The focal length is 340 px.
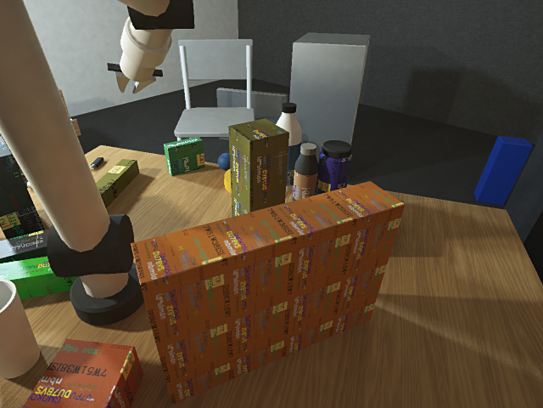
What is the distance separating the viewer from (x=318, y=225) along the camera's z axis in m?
0.342

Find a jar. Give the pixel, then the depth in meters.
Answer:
(333, 166), 0.670 meters

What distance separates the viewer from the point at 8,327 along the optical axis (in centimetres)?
35.4

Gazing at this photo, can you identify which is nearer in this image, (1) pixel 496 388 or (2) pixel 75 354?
(2) pixel 75 354

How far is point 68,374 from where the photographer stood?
1.117ft

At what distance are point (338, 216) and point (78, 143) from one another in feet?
0.915

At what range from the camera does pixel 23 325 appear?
1.235 ft

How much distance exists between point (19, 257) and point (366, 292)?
0.535 meters

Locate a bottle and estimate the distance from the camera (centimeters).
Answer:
(305, 172), 67.1 centimeters

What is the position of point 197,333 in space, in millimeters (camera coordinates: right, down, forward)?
(-74, 129, 332)

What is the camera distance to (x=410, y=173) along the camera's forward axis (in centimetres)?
242.3

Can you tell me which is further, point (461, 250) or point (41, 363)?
point (461, 250)

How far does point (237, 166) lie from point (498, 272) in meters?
0.461

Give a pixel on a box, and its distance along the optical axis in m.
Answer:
(257, 165), 0.533 m

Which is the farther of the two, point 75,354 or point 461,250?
point 461,250

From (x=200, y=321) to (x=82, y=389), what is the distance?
0.141m

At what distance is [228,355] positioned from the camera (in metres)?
0.377

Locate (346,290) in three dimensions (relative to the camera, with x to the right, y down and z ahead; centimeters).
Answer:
(9.0, 10.5, 41.8)

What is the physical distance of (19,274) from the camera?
0.475 meters

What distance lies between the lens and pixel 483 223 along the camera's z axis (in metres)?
0.691
